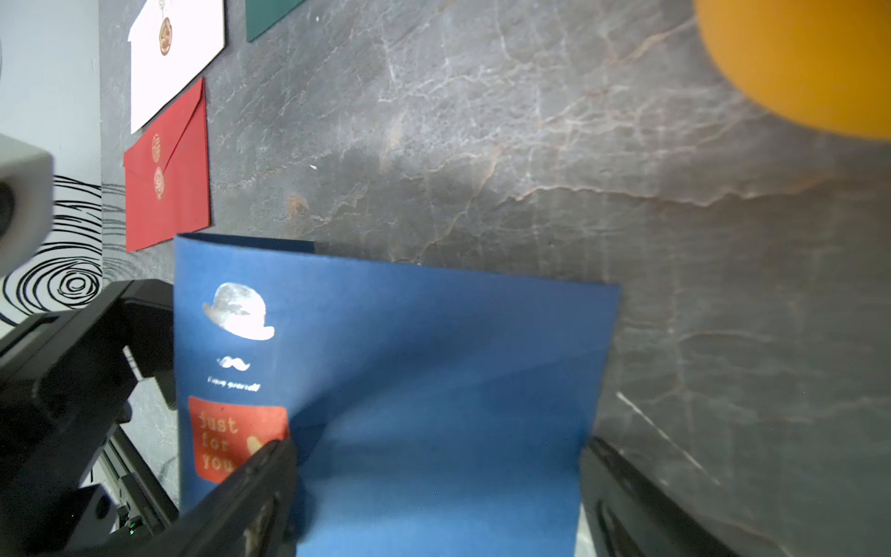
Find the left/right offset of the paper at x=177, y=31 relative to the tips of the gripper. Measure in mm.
left: 225 mm
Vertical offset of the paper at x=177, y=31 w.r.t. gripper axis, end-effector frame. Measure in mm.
up: 144 mm
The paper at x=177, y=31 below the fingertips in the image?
no
